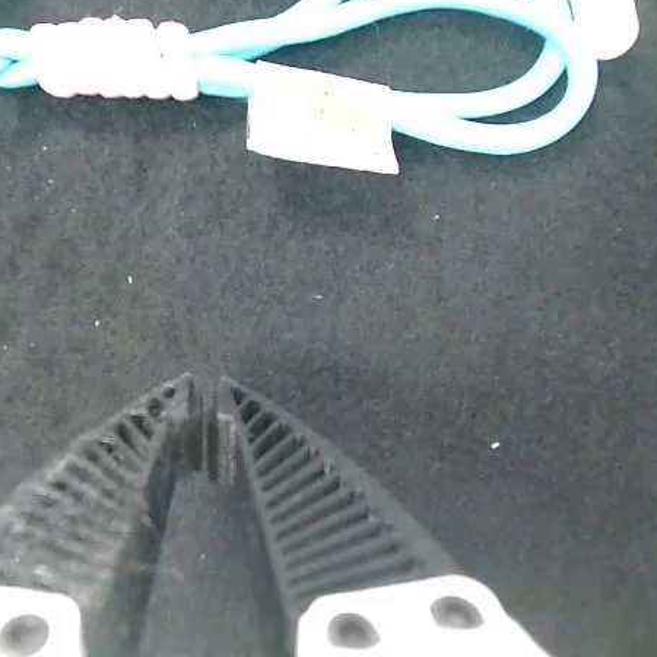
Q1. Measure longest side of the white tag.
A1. about 34 mm

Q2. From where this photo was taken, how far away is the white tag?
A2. about 156 mm

